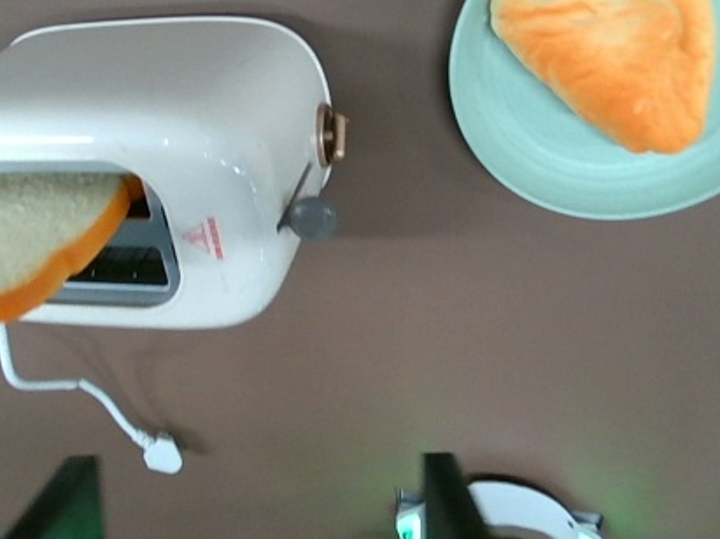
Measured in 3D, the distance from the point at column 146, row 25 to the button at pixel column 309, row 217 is 7.2 inches.
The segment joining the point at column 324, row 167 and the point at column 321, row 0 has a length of 4.1 inches.
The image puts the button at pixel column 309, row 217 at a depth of 12.8 inches.
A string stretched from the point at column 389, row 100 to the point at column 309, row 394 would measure 11.5 inches.
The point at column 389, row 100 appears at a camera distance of 17.3 inches.
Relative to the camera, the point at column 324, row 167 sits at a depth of 16.1 inches.
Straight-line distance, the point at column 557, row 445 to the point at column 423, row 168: 11.4 inches.
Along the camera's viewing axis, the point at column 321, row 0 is 16.0 inches out.
